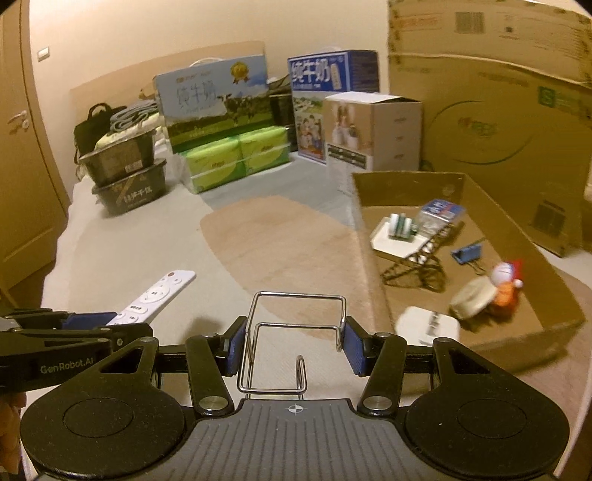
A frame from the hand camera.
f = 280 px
The blue binder clip at (466, 254) is how far from the large carton at (490, 127)?
Answer: Approximately 21.7 centimetres.
I need to know which of the remote control at (158, 294) and the large carton at (490, 127) is farther from the camera.
Answer: The large carton.
Please report the distance between the lens and pixel (123, 43).
Answer: Roughly 112.9 centimetres.
Does pixel (197, 426) appear deeper in the image than the blue binder clip at (466, 254)?
Answer: No.
Where along the depth axis is pixel (321, 46), counting from the camera?
Answer: Somewhere near 128.6 centimetres.
